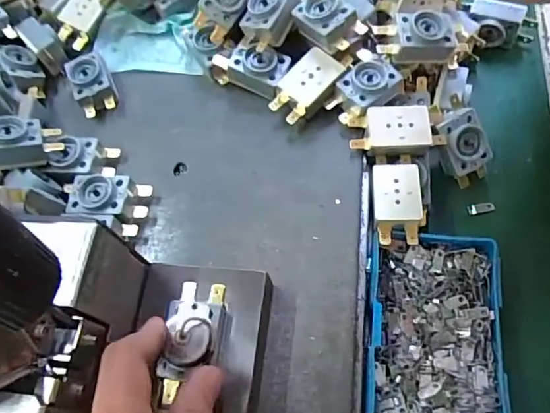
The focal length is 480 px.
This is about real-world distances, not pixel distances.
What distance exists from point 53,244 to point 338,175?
16.9cm

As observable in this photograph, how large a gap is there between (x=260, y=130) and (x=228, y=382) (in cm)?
16.4

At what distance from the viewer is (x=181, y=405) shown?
0.672 ft

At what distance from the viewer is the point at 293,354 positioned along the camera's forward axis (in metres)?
0.260

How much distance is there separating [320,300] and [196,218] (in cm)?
9.4

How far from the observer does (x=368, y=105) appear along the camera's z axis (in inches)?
11.91

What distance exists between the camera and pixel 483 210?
1.032 ft

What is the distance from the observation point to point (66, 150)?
315mm

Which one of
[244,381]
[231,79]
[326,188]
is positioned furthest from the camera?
[231,79]

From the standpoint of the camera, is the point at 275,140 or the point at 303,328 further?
the point at 275,140

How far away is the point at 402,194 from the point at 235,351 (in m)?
0.131

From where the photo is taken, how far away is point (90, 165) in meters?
0.312

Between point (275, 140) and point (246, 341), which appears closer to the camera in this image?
point (246, 341)

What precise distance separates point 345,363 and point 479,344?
0.078m

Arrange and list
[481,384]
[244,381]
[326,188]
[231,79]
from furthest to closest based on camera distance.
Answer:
[231,79] → [326,188] → [481,384] → [244,381]

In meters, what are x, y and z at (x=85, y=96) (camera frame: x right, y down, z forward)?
(-0.134, -0.077, 0.338)

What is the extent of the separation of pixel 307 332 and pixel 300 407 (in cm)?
3.8

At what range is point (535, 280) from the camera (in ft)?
0.967

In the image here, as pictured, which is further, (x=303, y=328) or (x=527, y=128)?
(x=527, y=128)

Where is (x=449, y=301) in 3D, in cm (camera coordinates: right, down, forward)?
(10.1, 5.5, 27.8)

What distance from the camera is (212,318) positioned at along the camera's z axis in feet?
0.782

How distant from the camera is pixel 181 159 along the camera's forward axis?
1.066 feet

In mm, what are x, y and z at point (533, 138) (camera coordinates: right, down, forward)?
(178, -47, 330)
